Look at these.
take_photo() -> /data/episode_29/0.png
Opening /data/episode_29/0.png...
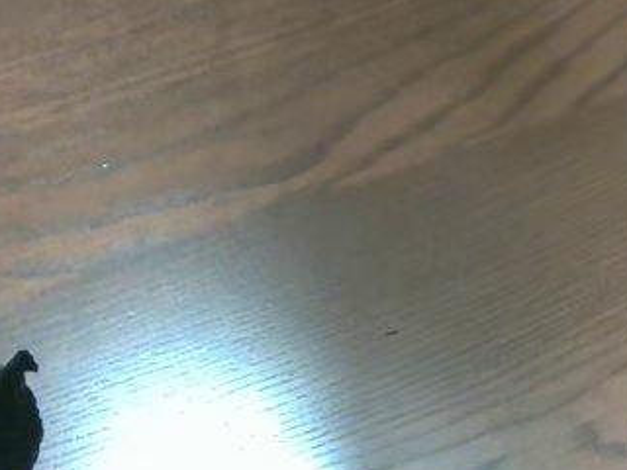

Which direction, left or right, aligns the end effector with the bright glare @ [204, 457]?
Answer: left
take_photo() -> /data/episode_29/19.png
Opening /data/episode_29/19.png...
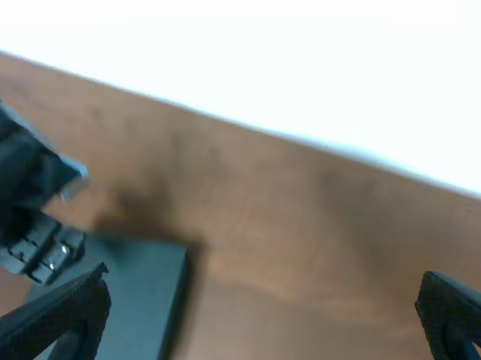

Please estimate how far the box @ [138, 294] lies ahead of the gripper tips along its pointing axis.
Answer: approximately 280 mm
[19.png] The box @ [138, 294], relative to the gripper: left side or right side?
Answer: left
